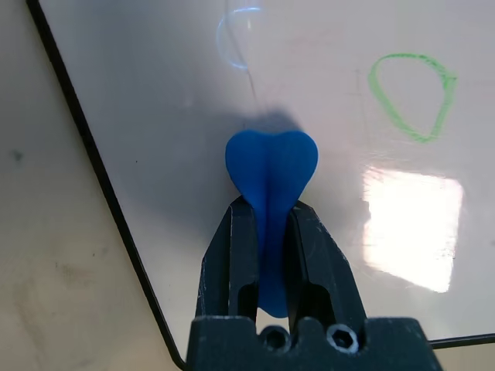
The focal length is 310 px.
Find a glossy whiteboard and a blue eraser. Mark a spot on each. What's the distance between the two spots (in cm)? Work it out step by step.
Glossy whiteboard: at (387, 80), depth: about 11.4 cm
Blue eraser: at (271, 166), depth: about 10.7 cm
Offset across the image: about 5.6 cm
Depth offset = 11.4 - 10.7 = 0.7 cm
Total distance = sqrt(offset across the image^2 + depth offset^2) = sqrt(5.6^2 + 0.7^2) = 5.6 cm
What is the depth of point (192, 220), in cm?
13.6
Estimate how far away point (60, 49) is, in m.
0.118
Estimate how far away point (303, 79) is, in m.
0.115
